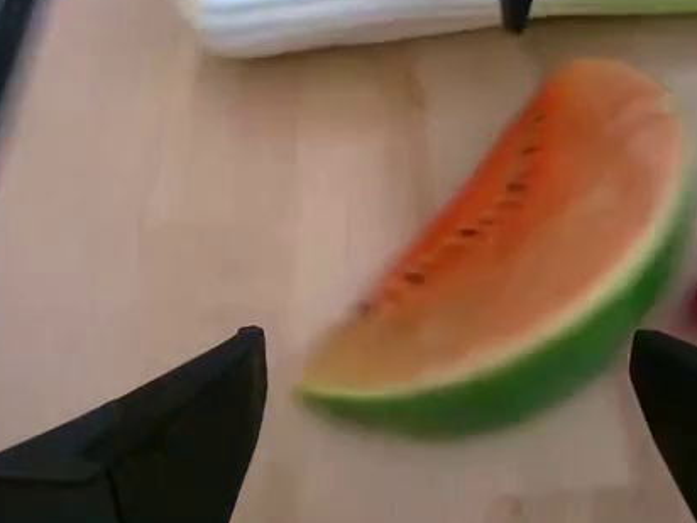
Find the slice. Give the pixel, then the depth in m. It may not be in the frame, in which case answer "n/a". (521, 269), 0.132 meters
